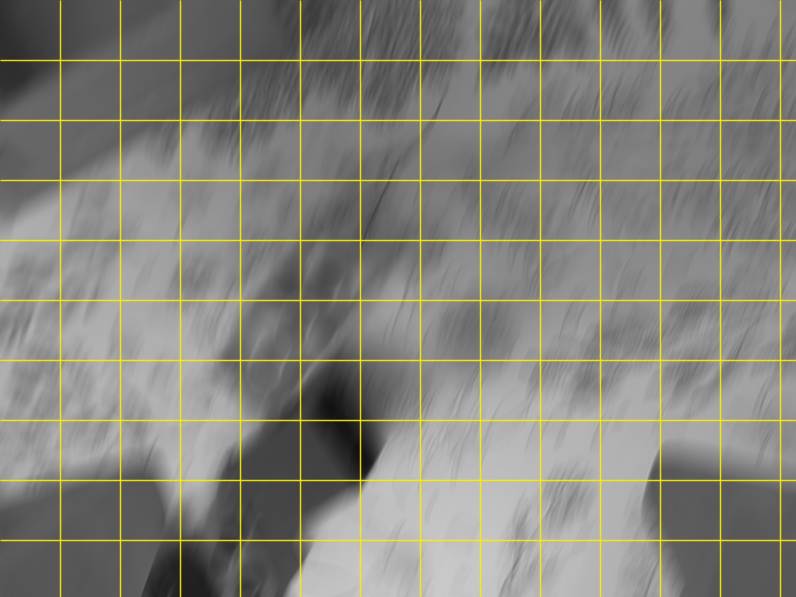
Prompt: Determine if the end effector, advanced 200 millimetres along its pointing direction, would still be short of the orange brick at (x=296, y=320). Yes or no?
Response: No

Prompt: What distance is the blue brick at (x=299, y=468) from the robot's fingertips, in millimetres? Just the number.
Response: 72

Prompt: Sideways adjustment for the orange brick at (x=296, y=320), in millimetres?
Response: 37 to the left

